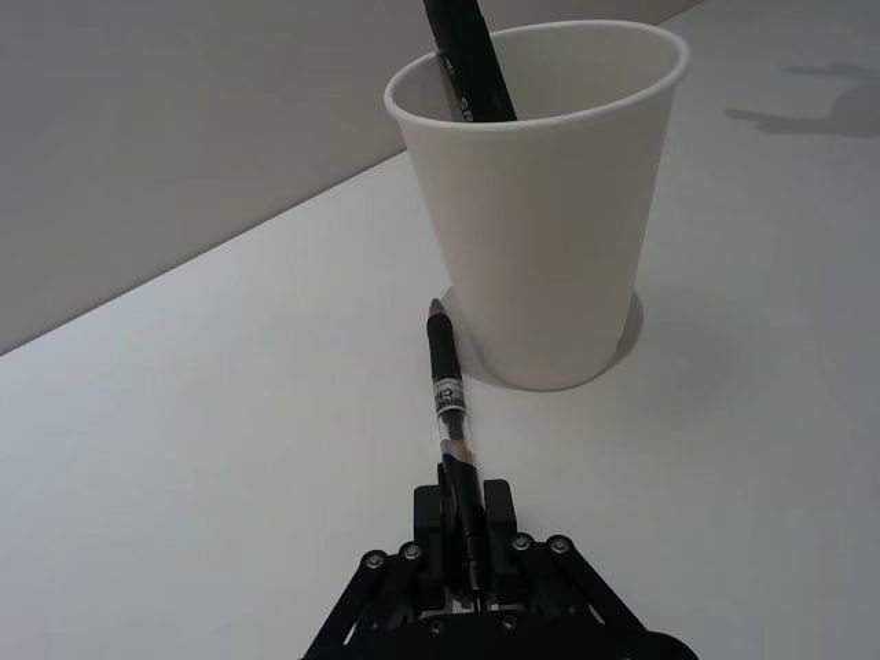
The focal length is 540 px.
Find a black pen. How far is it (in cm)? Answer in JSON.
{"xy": [465, 51], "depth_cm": 17.6}
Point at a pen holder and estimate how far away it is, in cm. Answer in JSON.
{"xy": [539, 198], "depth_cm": 14.6}
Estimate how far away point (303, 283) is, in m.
0.295
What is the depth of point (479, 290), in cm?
18.5
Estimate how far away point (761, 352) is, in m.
0.213
